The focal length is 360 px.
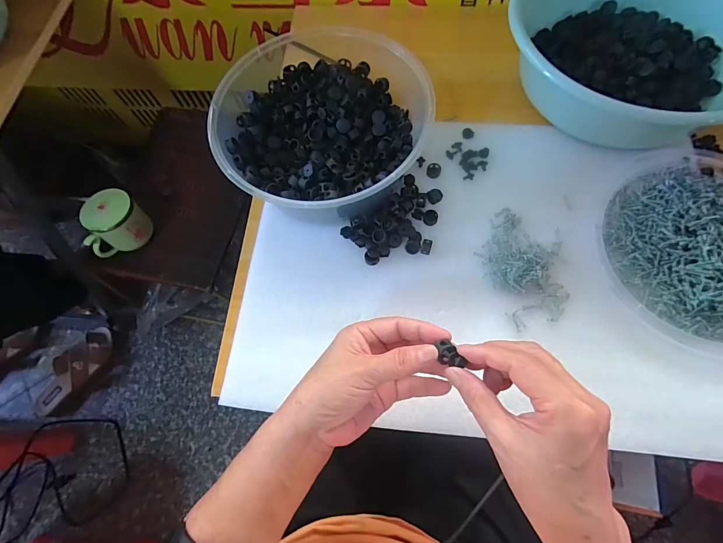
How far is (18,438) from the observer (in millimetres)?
847

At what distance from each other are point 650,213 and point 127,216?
0.77 meters

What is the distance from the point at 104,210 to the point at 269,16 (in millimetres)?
454

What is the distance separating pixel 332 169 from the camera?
0.40 m

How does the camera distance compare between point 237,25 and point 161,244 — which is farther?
point 161,244

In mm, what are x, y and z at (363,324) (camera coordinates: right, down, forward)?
(2, 46, 311)

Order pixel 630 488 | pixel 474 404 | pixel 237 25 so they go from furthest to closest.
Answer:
pixel 237 25 → pixel 630 488 → pixel 474 404

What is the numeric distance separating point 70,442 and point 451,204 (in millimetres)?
1149

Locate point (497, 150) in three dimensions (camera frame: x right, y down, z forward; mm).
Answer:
(178, -157, 472)

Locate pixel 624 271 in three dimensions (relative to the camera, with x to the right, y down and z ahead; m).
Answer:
(0.293, 0.000, 0.402)

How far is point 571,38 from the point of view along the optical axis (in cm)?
48.9

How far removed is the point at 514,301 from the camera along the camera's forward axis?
405 mm

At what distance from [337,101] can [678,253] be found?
0.42 meters

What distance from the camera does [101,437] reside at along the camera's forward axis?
0.96 m

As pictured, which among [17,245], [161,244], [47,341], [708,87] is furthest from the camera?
[17,245]

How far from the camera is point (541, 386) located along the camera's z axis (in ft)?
0.74

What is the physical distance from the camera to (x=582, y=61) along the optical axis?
1.548 feet

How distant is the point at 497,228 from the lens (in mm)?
434

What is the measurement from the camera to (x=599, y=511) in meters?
0.22

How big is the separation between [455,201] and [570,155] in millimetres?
167

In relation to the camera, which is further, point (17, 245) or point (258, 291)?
point (17, 245)

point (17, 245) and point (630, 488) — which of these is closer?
point (630, 488)

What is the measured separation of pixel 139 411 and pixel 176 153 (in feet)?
2.24
